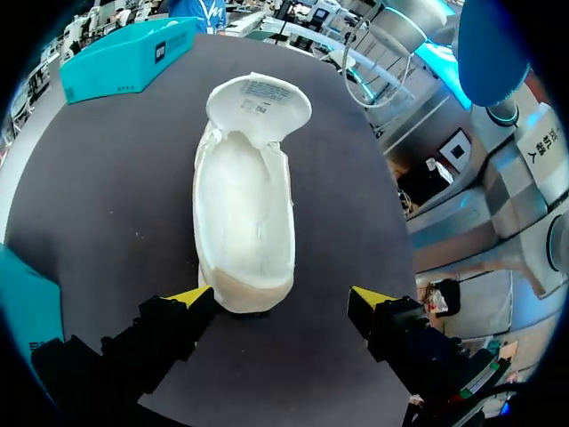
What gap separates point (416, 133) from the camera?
1.36 meters

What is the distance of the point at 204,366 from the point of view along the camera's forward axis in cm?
15.3

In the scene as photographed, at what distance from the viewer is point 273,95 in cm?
11.9

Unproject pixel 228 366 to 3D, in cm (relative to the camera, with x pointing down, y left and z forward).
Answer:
(17.4, 6.3, 16.4)

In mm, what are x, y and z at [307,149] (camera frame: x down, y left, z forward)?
(-132, -47, 340)

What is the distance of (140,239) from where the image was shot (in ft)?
0.59

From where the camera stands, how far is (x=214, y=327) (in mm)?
178

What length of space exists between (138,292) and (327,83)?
778 millimetres

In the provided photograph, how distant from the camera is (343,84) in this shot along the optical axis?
0.62 meters

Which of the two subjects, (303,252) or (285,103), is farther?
(303,252)

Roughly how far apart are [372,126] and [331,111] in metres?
2.29

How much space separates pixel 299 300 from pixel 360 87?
13.900ft

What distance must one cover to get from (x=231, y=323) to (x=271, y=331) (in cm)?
5.0

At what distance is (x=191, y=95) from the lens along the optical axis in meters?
0.30

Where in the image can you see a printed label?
[259,89]

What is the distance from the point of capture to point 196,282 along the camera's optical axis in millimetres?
191

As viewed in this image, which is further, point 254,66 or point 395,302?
point 254,66

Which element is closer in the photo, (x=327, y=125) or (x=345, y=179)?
(x=345, y=179)
